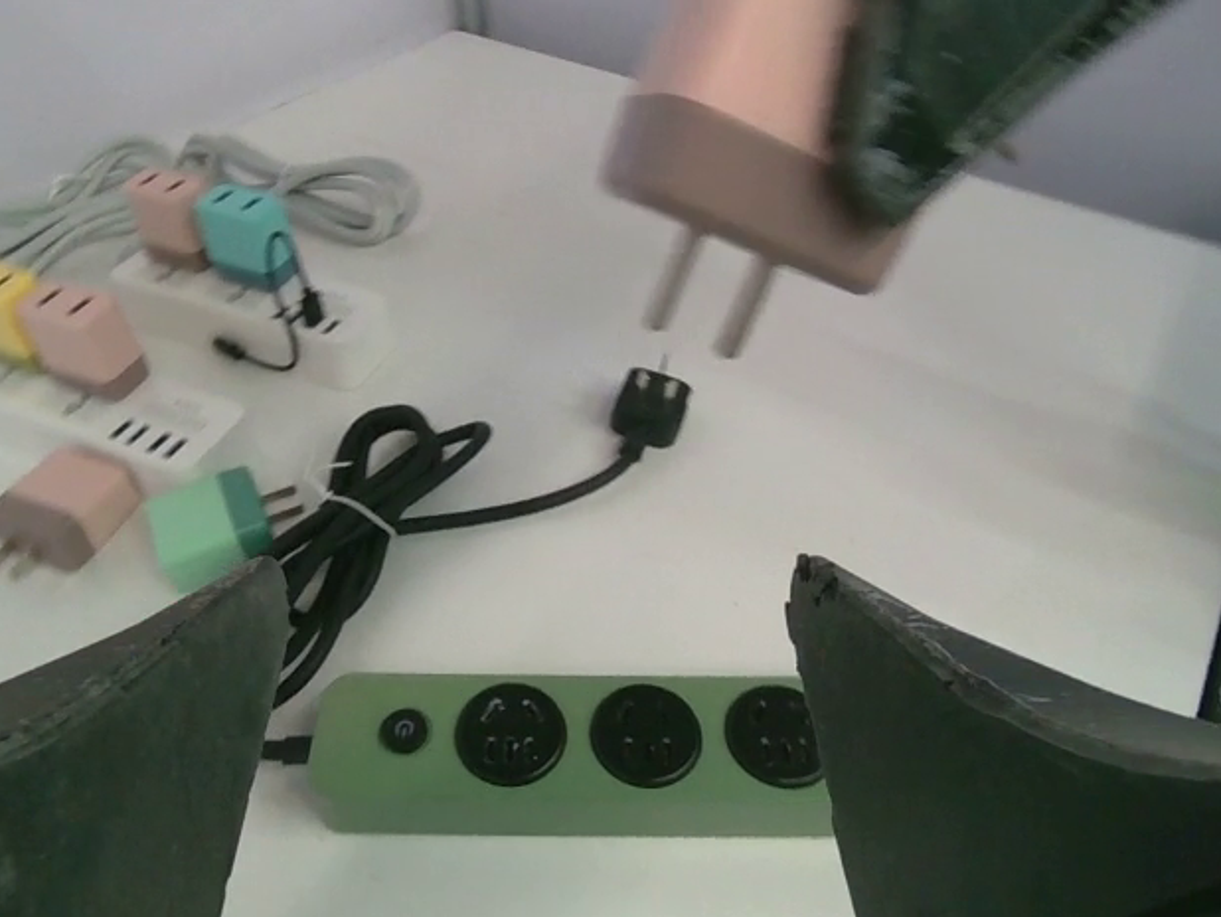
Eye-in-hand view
Prompt: In pixel coordinates, is x of the plug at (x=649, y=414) minus x of the teal adapter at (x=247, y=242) positive or negative?
A) positive B) negative
Response: A)

Prompt: If you cut the picture in two and binned the half without the teal adapter, which half, right or left, did you bin?
A) left B) right
Response: B)

Prompt: Suppose the wrist-camera picture is spun 180 degrees. Of the teal adapter or the plug, which ends up closer to the image's top?
A) the plug B) the teal adapter
Response: A)

Prompt: For which would a laser rangefinder at the camera measure a shorter light flight time: the teal adapter or the green power strip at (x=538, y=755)?
A) the green power strip B) the teal adapter
Response: A)

Prompt: If the rule is 'grab the plug unless it is closer to the camera than the green power strip', should the plug be grabbed?
A) yes B) no
Response: A)

